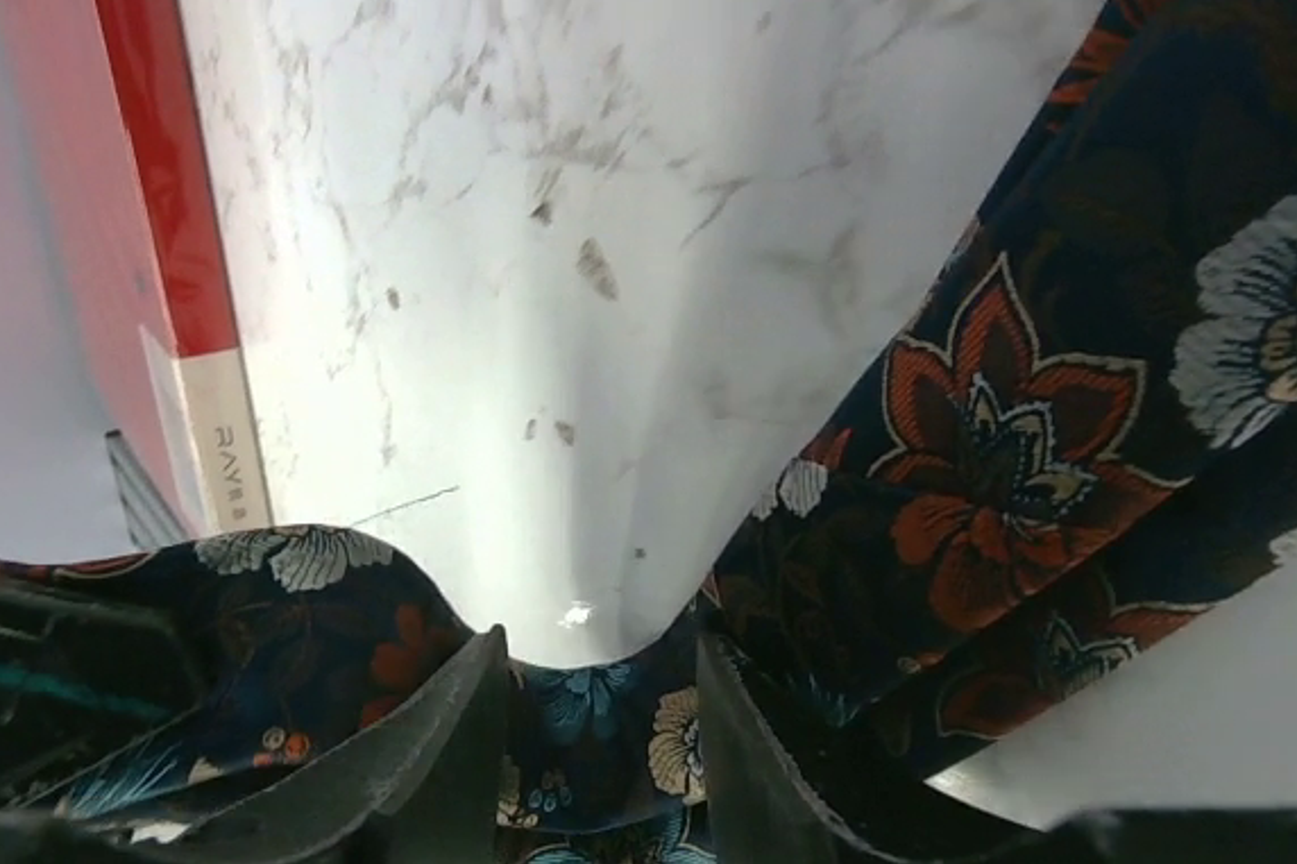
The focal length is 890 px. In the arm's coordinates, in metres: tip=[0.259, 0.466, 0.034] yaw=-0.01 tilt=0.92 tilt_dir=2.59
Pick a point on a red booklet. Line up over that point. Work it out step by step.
Red booklet: pixel (96, 51)
Spot straight below the gripper: (629, 640)
Offset right in the picture ≈ -0.212 m
Offset up in the picture ≈ 0.099 m
Picture right, in the arm's axes = (cos(yaw), sin(yaw)) = (cos(-0.01), sin(-0.01)) = (1.000, -0.010)
Picture up, in the arm's axes = (-sin(yaw), cos(yaw)) = (0.010, 1.000)
Move = offset right · picture right + offset up · picture up = -0.212 · (1.000, -0.010) + 0.099 · (0.010, 1.000) = (-0.211, 0.101) m
Goal = tip + move = (0.259, 0.466) + (-0.211, 0.101) = (0.048, 0.567) m
Distance to move = √((-0.211)² + 0.101²) = 0.234 m
Lined up before the move (within 0.02 m)? 0.234 ≥ 0.02, so no
